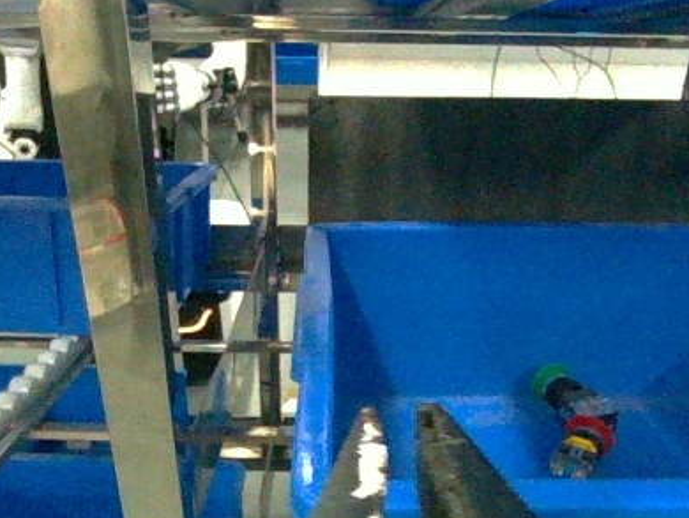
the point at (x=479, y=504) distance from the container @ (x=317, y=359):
0.324 meters
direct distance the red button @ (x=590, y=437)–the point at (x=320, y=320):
0.255 meters
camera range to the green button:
0.635 meters
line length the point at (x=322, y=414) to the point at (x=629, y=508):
0.143 meters
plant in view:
no
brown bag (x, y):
not in view
